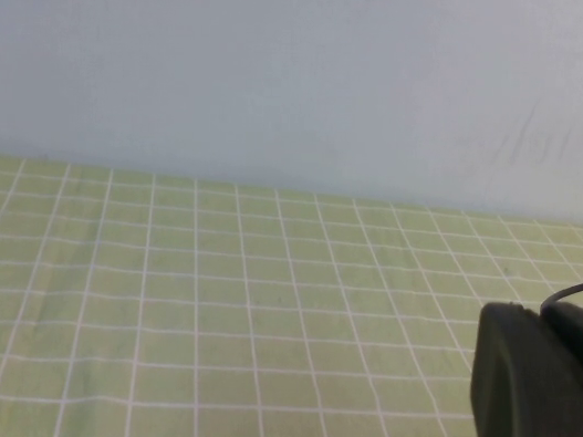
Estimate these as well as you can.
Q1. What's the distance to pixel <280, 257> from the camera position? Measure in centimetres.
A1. 68.9 centimetres

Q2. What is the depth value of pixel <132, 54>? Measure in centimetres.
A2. 69.9 centimetres

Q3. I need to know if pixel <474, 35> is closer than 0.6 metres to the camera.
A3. no

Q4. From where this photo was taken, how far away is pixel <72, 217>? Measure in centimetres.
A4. 68.2 centimetres

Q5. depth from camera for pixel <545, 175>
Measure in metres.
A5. 0.838 metres

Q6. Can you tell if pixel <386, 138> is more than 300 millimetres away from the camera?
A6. yes

